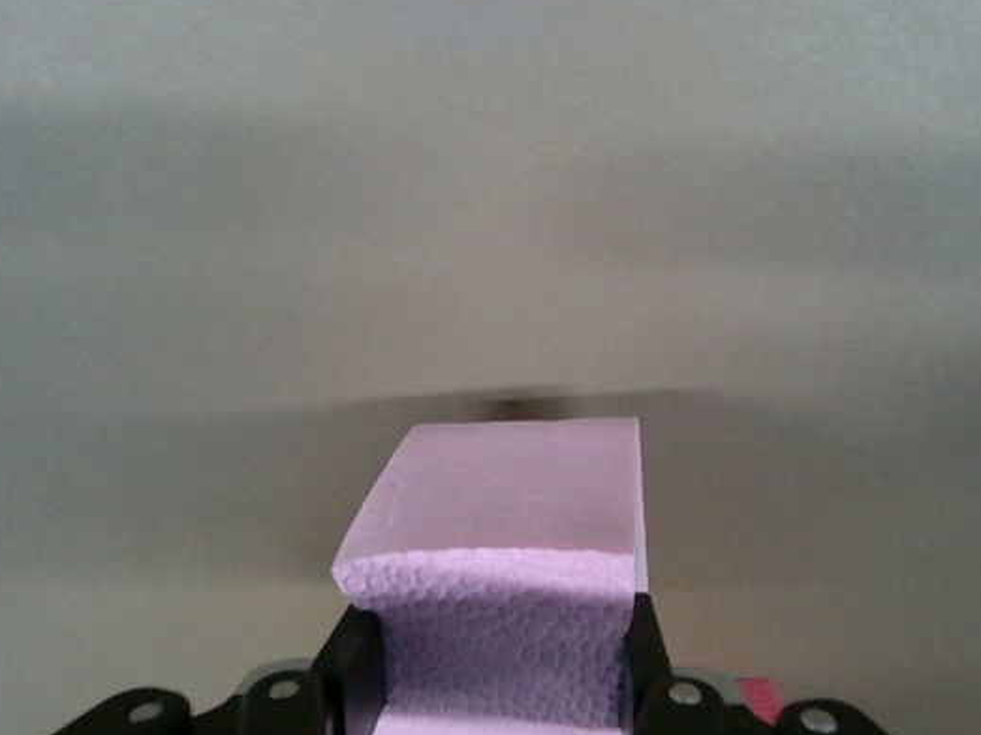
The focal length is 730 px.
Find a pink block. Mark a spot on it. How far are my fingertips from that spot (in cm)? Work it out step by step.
Where the fingertips would meet: at (503, 650), depth ≈ 16.4 cm
Pink block: at (495, 540), depth ≈ 13.5 cm
Forward = object depth - fingertip depth = 13.5 - 16.4 = -2.9 cm
Right of the fingertips ≈ 0.0 cm
Down from the fingertips ≈ -3.1 cm
Straight-line distance = √(forward² + right² + down²) = √((-2.9)² + 0.0² + (-3.1)²) = 4.2 cm
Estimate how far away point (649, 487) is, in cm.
23.3
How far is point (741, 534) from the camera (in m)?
0.24
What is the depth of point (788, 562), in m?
0.24
